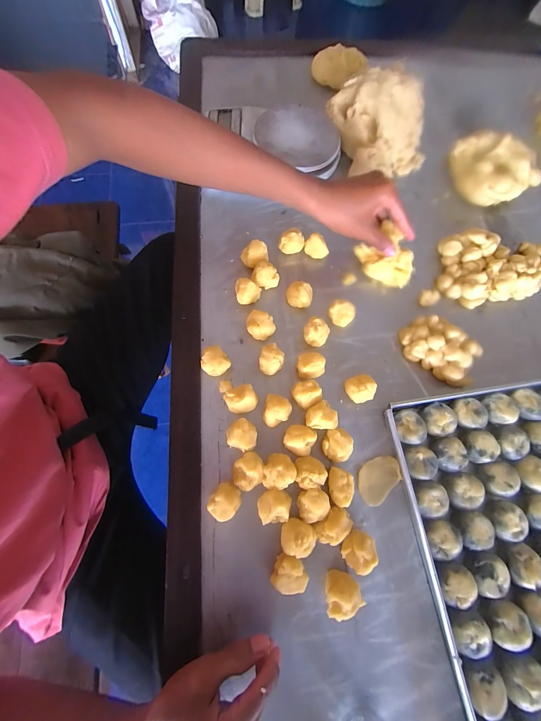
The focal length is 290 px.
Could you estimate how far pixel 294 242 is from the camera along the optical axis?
1.343ft

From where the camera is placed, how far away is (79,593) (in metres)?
0.387

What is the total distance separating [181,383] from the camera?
0.370 metres

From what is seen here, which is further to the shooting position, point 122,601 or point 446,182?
point 446,182

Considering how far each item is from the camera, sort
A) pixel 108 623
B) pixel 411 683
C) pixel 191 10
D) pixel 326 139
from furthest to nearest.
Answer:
pixel 191 10, pixel 326 139, pixel 108 623, pixel 411 683

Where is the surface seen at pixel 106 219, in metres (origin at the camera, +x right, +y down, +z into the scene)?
(-0.424, -0.364, 0.748)

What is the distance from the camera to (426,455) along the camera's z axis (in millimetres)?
329

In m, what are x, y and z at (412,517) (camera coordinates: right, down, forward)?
(0.155, 0.171, 0.316)

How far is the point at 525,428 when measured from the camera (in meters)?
0.345

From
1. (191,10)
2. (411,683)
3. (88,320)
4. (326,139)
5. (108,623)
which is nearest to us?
(411,683)

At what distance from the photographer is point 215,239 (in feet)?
1.416

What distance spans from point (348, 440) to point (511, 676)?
0.255 m

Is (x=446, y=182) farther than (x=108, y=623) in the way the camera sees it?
Yes

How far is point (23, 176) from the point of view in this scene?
0.228 meters

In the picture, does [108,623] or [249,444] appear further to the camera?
[108,623]

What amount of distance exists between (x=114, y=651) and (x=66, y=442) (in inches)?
10.53

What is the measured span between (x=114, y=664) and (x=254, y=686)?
0.823 feet

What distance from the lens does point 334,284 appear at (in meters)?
0.423

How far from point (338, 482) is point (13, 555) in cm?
31.2

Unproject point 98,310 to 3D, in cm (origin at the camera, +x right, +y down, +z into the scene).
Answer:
(-33.2, -9.7, 56.0)

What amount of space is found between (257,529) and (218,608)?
7.9 centimetres

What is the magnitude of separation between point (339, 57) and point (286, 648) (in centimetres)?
87.8

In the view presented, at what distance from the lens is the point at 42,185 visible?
0.809 ft
